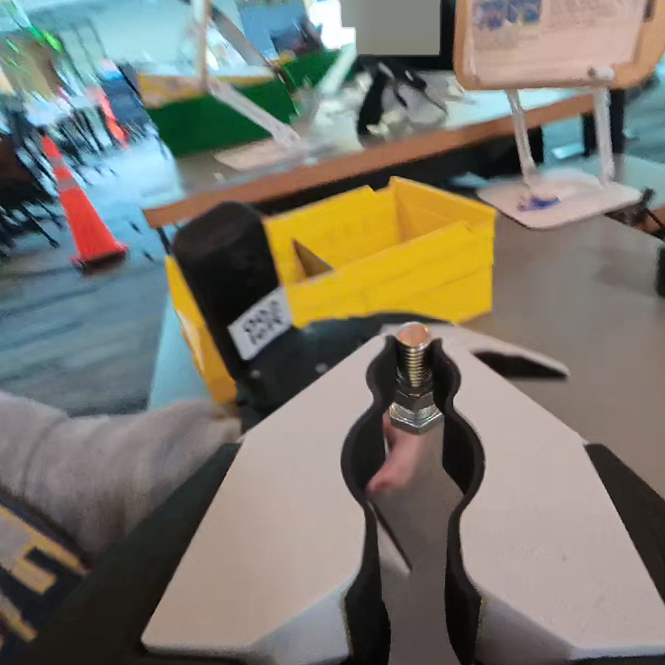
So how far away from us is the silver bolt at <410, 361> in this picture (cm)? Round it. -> 14cm
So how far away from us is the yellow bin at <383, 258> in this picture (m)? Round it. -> 0.47m
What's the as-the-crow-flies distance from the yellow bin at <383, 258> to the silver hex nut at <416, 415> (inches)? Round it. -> 13in
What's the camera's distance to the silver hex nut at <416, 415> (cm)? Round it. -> 14cm
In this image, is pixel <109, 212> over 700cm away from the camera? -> No
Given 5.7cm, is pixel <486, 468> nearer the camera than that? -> No
